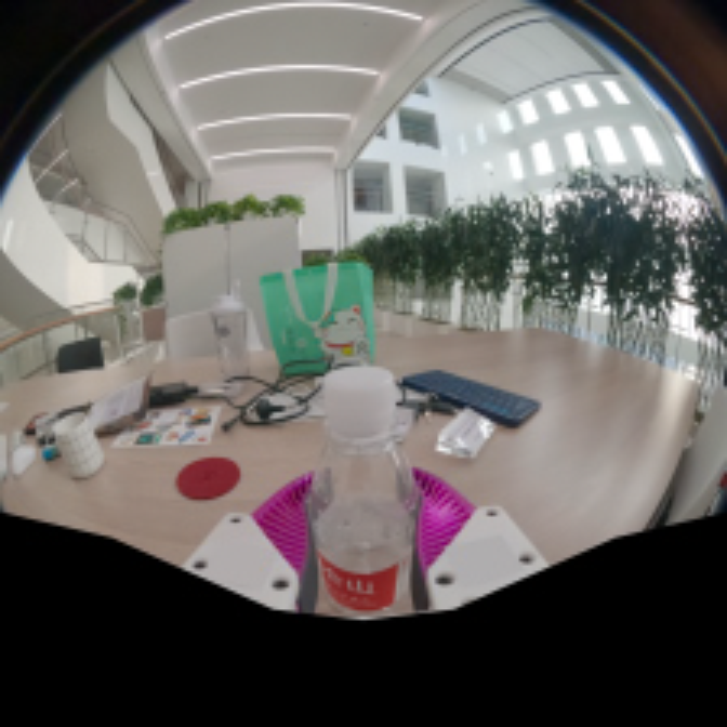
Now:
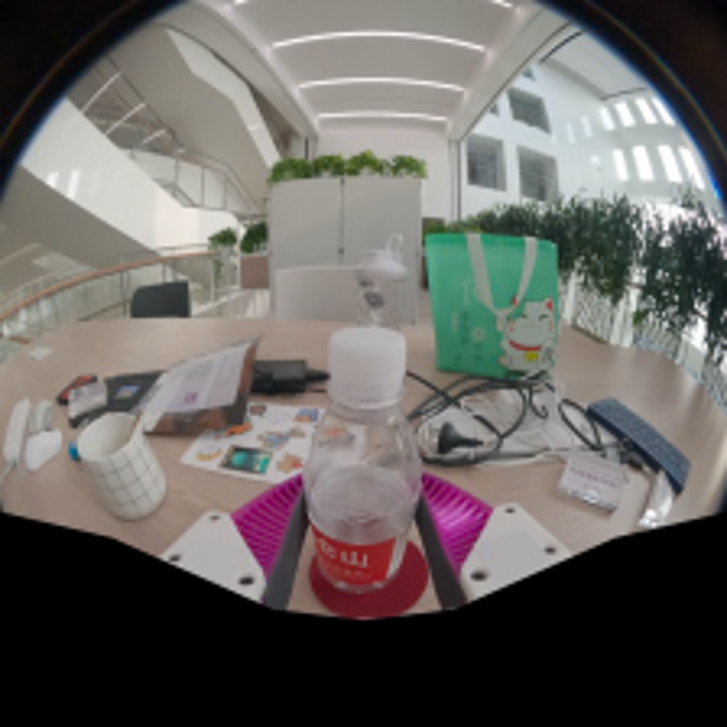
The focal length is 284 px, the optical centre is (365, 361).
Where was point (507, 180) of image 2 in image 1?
[394, 201]
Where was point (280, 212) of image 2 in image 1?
[173, 263]
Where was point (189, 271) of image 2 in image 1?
[98, 328]
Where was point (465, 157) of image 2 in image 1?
[351, 185]
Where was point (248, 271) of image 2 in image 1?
[149, 323]
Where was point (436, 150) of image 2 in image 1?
[323, 182]
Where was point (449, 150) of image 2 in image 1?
[335, 180]
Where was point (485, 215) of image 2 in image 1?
[367, 240]
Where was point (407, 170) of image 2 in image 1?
[286, 209]
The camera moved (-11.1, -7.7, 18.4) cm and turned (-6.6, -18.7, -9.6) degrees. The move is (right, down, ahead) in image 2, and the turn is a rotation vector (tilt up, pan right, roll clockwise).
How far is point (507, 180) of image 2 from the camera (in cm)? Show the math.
Match in image 1: (394, 201)
Lens distortion: too large to triangulate
Estimated depth ~ 458.5 cm
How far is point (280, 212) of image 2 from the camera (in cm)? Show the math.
Match in image 1: (173, 263)
Lens distortion: too large to triangulate
Estimated depth ~ 254.8 cm
